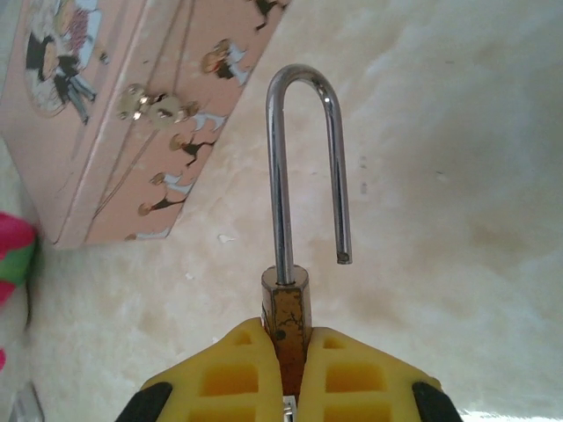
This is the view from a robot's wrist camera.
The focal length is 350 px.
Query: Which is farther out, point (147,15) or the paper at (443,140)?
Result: I can't see the paper here.
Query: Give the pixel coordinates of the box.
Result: (115,124)
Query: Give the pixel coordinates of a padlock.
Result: (288,310)
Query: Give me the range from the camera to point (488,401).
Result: 15.4 cm
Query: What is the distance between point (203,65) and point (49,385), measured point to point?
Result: 47.2 cm
